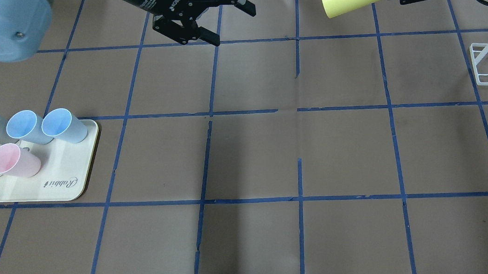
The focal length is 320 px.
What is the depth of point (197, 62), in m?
0.969
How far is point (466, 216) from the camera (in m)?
0.749
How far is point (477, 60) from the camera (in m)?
0.897
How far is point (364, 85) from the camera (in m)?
0.902
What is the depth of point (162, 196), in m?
0.803
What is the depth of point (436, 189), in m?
0.776
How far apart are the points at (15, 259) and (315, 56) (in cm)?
90.7
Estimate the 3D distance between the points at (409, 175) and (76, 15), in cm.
115.2
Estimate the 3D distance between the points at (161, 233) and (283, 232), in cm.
28.9
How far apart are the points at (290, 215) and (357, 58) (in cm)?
48.0
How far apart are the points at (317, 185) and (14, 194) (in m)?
0.773
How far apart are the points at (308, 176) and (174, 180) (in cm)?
34.1
